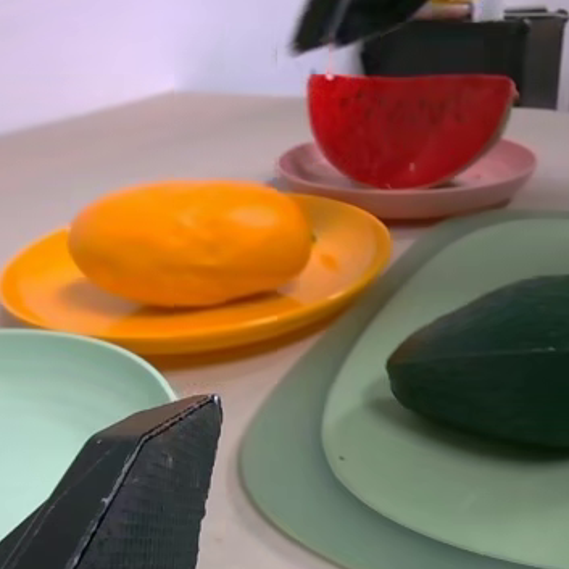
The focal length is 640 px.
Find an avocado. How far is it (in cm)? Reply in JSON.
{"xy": [535, 361], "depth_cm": 18.9}
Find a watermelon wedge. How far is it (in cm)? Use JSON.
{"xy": [410, 128], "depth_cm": 44.9}
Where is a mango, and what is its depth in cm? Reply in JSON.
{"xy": [192, 242], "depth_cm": 28.5}
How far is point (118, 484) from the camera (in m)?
0.07
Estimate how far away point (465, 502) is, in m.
0.19
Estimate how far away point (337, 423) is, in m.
0.22
